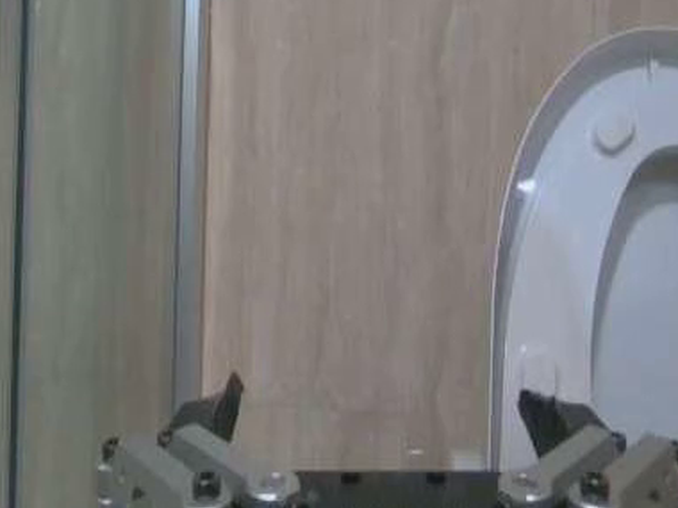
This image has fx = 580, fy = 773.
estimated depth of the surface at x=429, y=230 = 84.4 cm
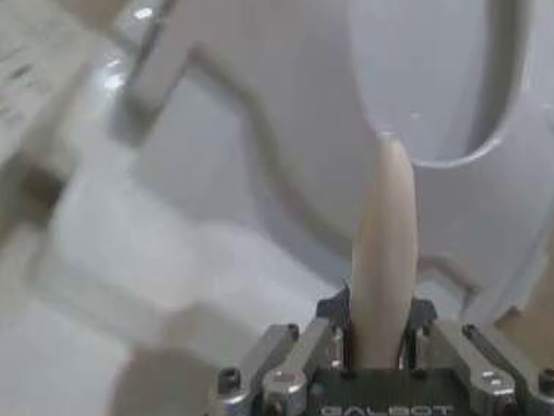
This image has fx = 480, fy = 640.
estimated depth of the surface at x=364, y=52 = 43.4 cm
